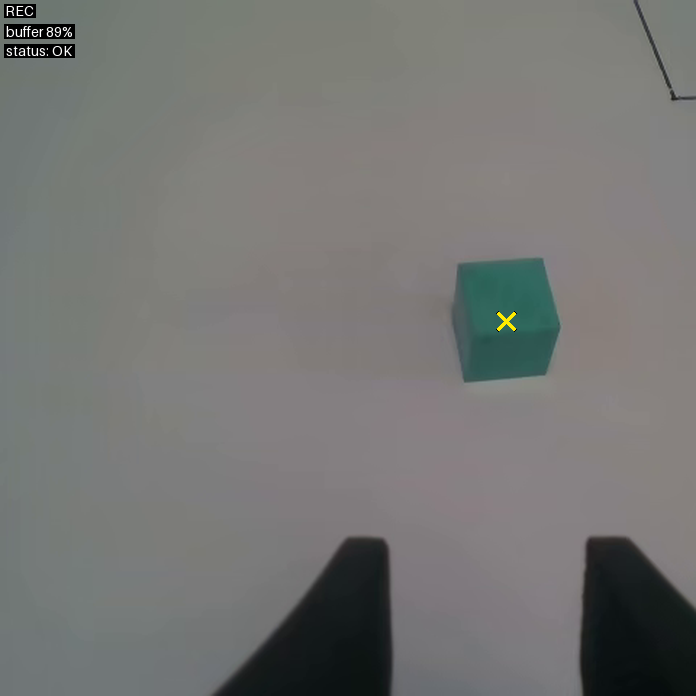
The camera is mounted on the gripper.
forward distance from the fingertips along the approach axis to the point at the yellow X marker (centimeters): 24.6
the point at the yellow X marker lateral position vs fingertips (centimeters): right by 1.3
